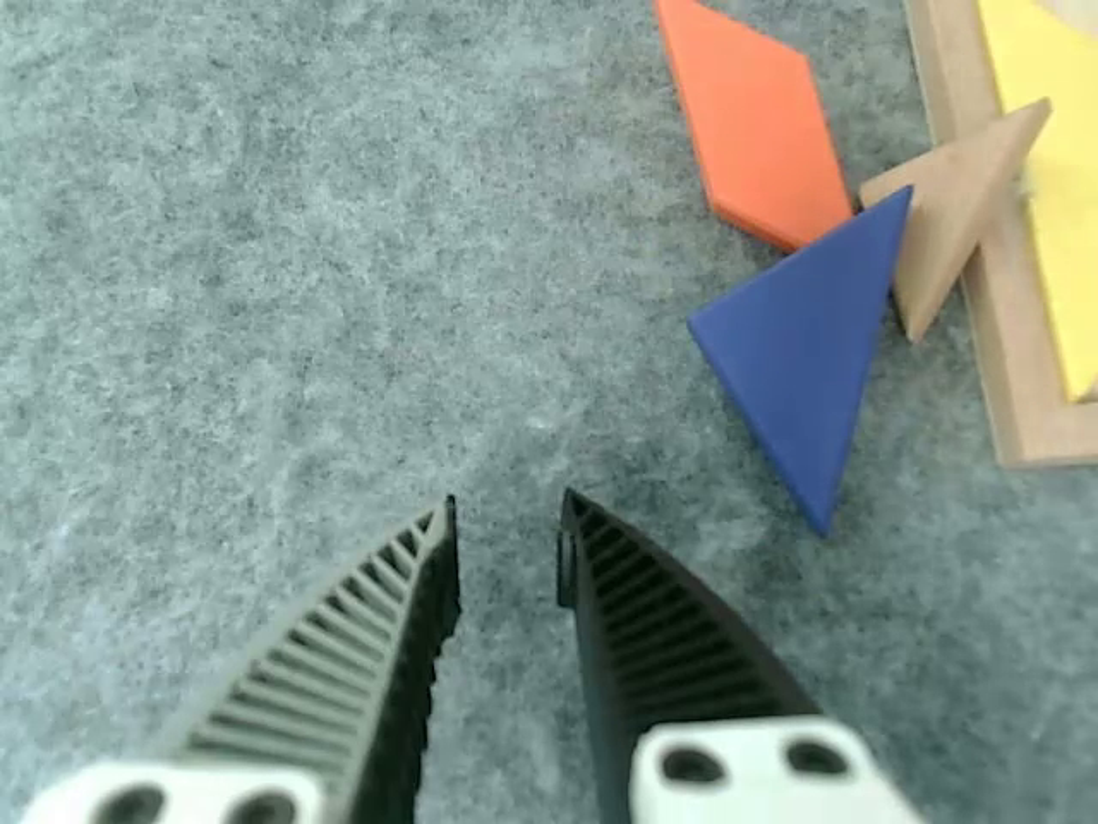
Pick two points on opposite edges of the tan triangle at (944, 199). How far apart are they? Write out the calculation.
Physical span ≈ 2.1 cm
Edges: (892, 169), (987, 224)
Span in the image = sqrt((987 - 892)^2 + (224 - 169)^2) = 110 px
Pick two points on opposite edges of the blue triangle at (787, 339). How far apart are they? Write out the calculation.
Physical span ≈ 3.3 cm
Edges: (693, 315), (871, 361)
Span in the image = sqrt((871 - 693)^2 + (361 - 315)^2) = 184 px
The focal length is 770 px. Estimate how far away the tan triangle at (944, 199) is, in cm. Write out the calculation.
Depth = focal length * physical span / span in the image = 770 * 2.1 / 110 = 14.7 cm
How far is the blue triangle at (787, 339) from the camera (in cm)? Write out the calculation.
Depth = focal length * physical span / span in the image = 770 * 3.3 / 184 = 13.8 cm
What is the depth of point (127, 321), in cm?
16.4
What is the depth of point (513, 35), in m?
0.175
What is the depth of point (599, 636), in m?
0.096
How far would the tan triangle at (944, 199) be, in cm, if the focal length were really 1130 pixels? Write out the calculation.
Depth = focal length * physical span / span in the image = 1130 * 2.1 / 110 = 21.6 cm
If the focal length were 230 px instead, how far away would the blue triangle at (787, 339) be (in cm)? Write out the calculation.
Depth = focal length * physical span / span in the image = 230 * 3.3 / 184 = 4.1 cm
